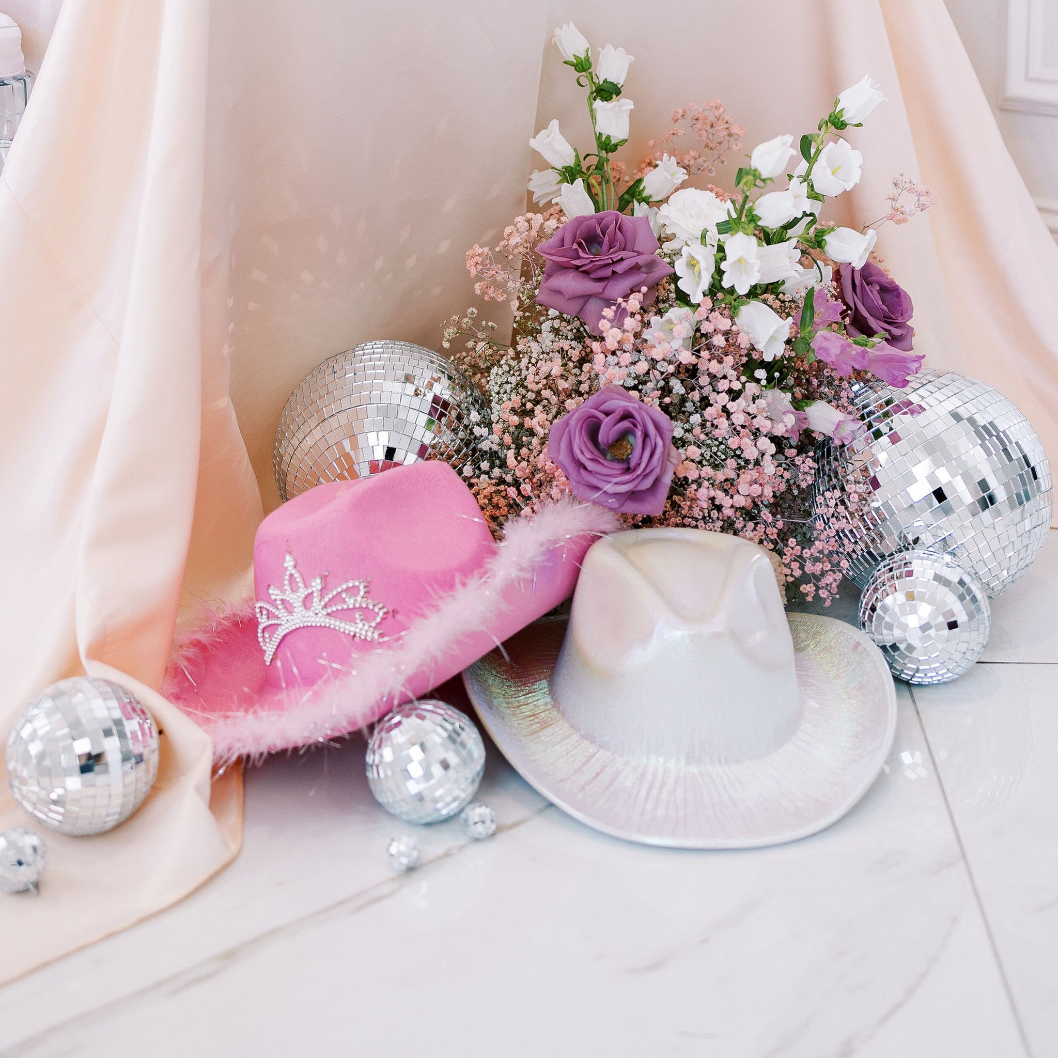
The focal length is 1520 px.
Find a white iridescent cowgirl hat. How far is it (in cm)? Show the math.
Pixel: (689, 699)
Endpoints: (473, 665), (892, 731)
Size in the image = √((892 − 473)² + (731 − 665)²) = 424 px
Actual size ≈ 32.5 cm
Distance = focal length × actual size / size in the image = 1520 × 32.5 / 424 = 116.5 cm
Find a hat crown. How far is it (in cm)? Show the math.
Pixel: (679, 649)
Endpoints: (584, 562), (781, 744)
Size in the image = √((781 − 584)² + (744 − 562)²) = 268 px
Actual size ≈ 20.5 cm
Distance = focal length × actual size / size in the image = 1520 × 20.5 / 268 = 116.3 cm
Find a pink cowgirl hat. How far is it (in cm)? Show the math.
Pixel: (371, 607)
Endpoints: (174, 702), (593, 506)
Size in the image = √((593 − 174)² + (702 − 506)²) = 463 px
Actual size ≈ 35.7 cm
Distance = focal length × actual size / size in the image = 1520 × 35.7 / 463 = 117.2 cm
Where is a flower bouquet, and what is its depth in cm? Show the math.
Pixel: (686, 325)
Endpoints: (631, 524), (736, 126)
Size in the image = √((736 − 631)² + (524 − 126)²) = 412 px
Actual size ≈ 36.0 cm
Distance = focal length × actual size / size in the image = 1520 × 36.0 / 412 = 132.8 cm
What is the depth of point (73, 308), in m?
1.26
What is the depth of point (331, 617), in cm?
116.1
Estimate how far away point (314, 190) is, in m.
1.38
